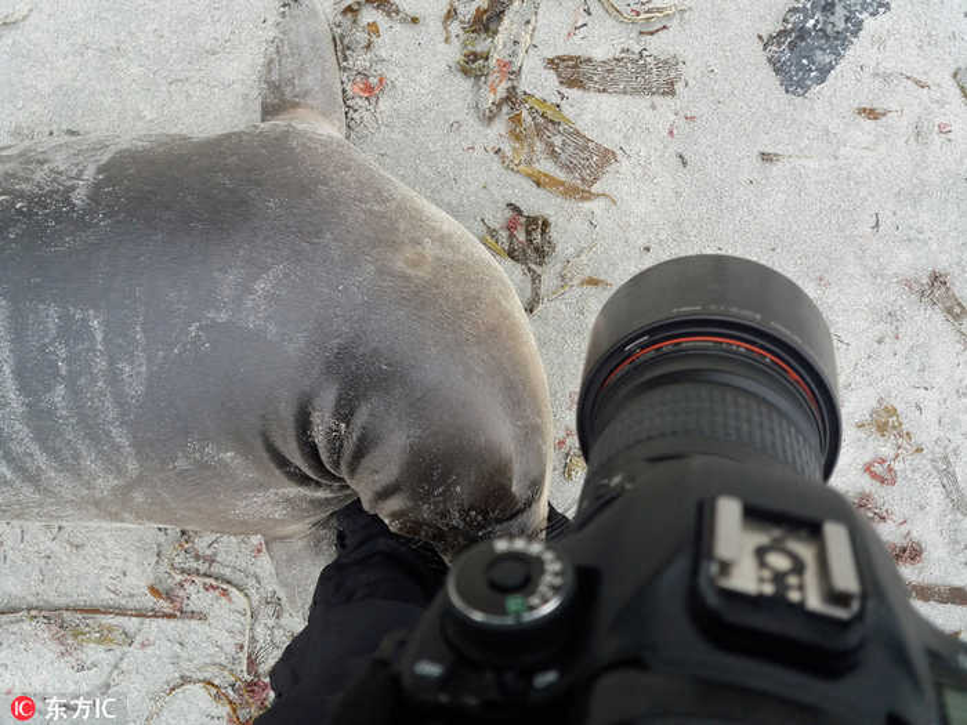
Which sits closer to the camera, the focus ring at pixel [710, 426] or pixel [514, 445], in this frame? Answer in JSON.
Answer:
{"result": "focus ring at pixel [710, 426]"}
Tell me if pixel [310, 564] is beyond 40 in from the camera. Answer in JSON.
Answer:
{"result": false}
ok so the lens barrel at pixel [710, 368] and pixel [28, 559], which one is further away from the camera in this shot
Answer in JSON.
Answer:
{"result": "pixel [28, 559]"}
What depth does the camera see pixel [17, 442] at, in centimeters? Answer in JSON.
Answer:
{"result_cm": 51.1}
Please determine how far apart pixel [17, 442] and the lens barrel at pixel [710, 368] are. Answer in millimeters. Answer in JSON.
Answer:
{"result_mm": 274}
